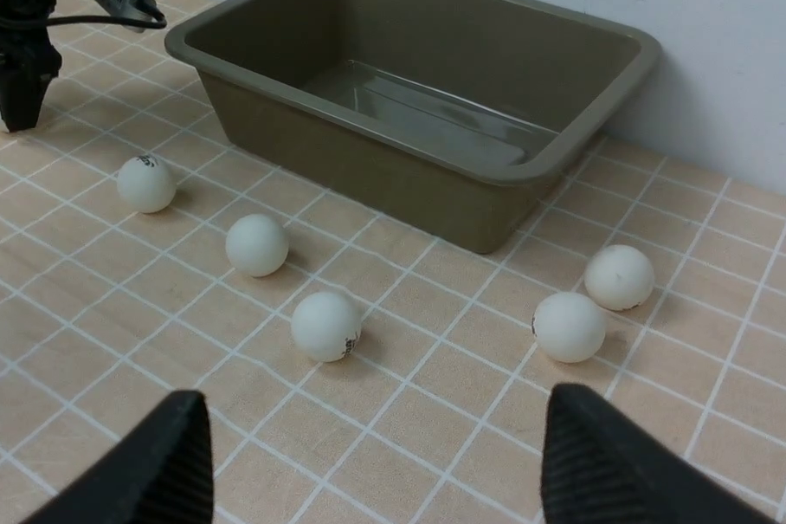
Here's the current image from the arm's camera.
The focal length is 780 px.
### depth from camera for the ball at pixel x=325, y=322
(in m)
0.431 m

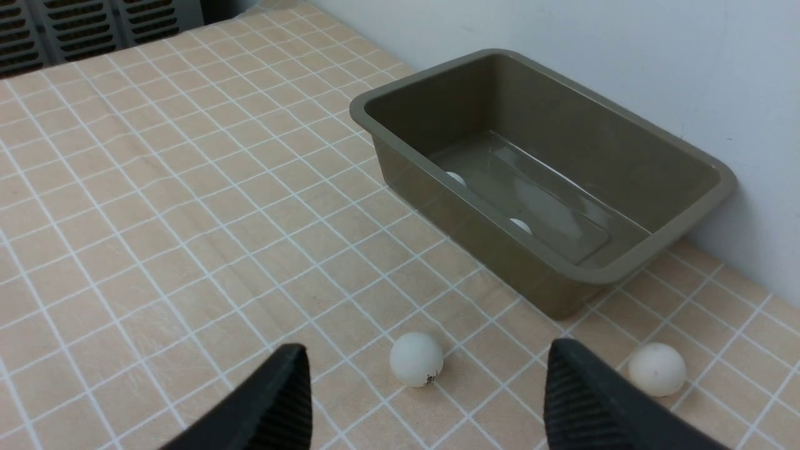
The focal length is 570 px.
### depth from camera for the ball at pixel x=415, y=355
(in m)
0.408 m

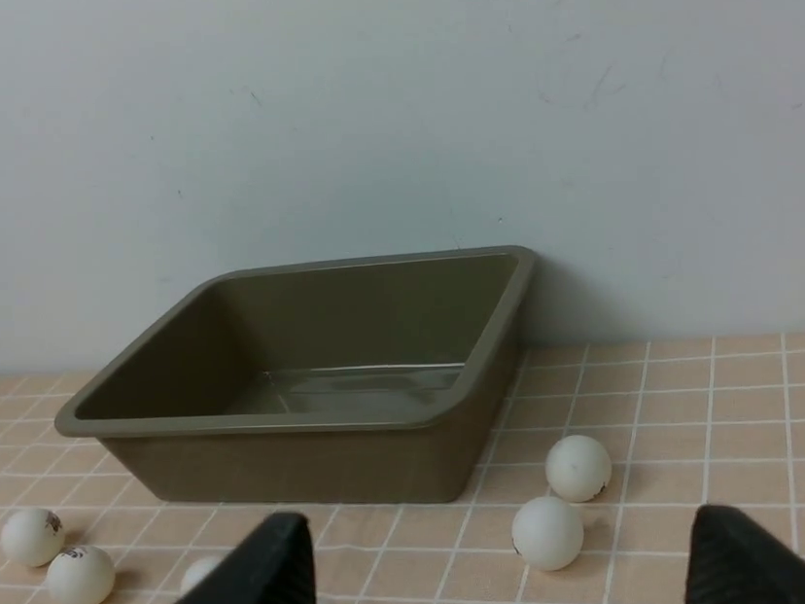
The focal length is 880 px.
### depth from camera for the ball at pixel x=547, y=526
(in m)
0.474 m

